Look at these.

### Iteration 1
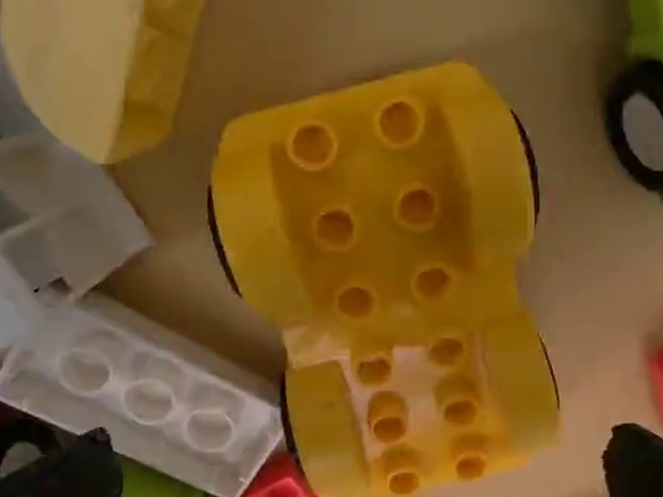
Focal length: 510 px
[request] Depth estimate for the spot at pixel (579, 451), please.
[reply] 14.0 centimeters
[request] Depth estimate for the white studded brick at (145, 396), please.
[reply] 12.2 centimeters

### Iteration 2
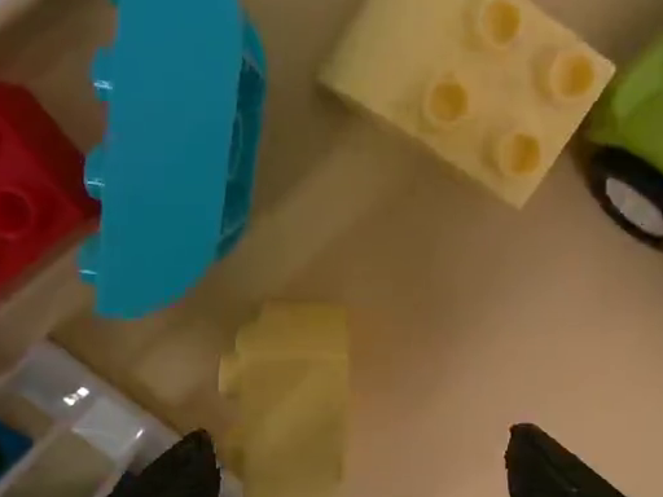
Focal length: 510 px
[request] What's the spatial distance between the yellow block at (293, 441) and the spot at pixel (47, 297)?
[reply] 7.0 centimeters
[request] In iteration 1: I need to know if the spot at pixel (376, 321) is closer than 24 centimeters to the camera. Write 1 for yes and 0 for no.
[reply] 1

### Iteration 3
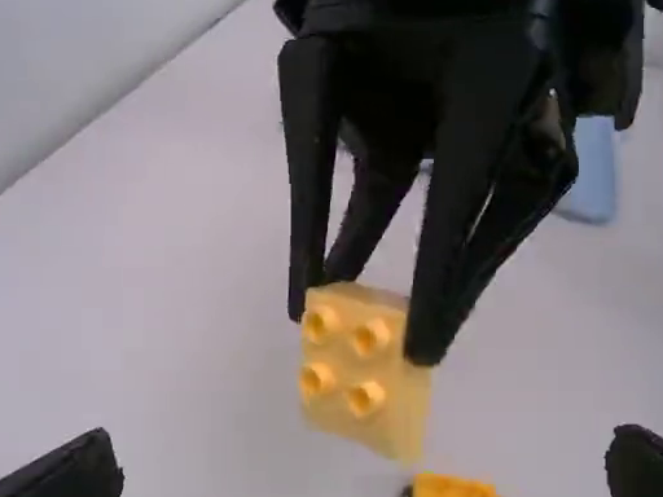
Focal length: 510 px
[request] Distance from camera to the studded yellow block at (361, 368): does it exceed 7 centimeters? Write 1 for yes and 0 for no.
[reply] 1

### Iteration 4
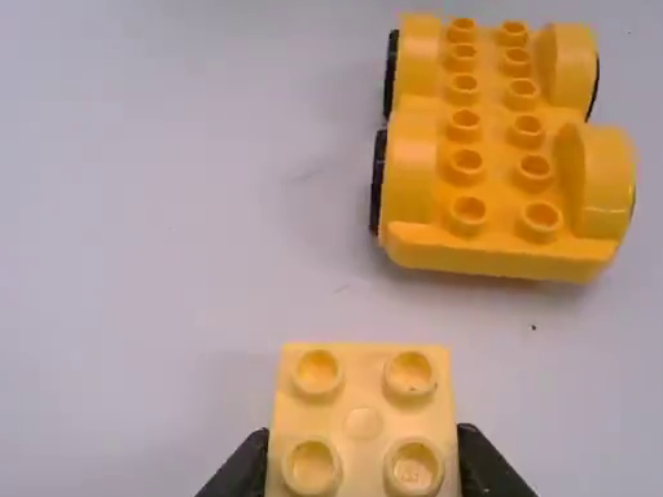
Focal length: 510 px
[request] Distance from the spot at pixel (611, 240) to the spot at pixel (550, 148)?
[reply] 3.0 centimeters
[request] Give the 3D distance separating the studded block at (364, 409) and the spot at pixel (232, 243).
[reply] 6.8 centimeters
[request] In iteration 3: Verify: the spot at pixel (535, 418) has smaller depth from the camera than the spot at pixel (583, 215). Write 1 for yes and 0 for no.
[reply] 1
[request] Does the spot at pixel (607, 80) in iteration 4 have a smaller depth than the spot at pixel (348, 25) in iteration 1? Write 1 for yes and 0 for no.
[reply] 0

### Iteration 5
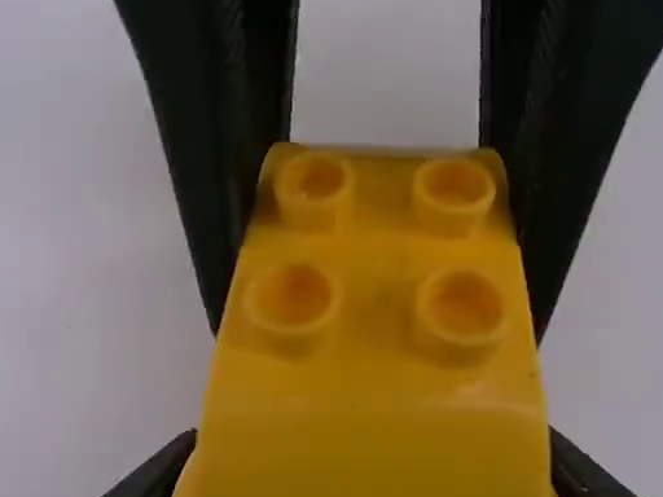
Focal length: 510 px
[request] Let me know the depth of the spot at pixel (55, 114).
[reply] 16.8 centimeters
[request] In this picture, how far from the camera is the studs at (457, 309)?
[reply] 5.5 centimeters
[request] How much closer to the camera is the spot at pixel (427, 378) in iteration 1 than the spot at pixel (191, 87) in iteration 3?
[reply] 49.2 centimeters
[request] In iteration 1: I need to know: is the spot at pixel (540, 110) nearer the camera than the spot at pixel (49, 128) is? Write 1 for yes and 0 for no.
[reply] 0
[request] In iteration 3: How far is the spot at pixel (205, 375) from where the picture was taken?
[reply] 35.0 centimeters
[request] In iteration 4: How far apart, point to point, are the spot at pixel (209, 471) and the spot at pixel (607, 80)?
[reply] 18.4 centimeters
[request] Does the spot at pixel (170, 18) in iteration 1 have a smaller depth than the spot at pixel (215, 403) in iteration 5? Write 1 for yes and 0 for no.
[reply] 0
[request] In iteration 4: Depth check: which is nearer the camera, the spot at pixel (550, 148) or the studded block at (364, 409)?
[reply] the studded block at (364, 409)
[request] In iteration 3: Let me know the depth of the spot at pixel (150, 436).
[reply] 31.8 centimeters
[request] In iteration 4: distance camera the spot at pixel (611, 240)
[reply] 10.9 centimeters
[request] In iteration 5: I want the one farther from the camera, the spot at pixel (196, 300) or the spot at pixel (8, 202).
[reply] the spot at pixel (8, 202)
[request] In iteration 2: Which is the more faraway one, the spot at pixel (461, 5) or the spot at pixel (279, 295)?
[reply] the spot at pixel (279, 295)
